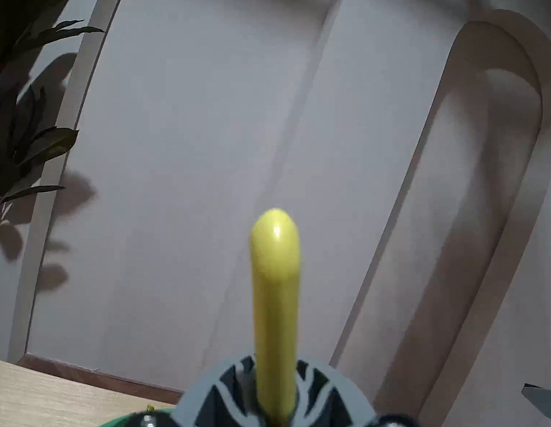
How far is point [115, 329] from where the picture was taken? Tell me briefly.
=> Along the camera's viewing axis, point [115, 329] is 4.9 feet out.
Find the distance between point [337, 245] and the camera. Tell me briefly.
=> The z-distance from the camera to point [337, 245] is 4.7 feet.
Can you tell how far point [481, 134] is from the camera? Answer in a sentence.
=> As far as I can tell, point [481, 134] is 5.6 feet from the camera.
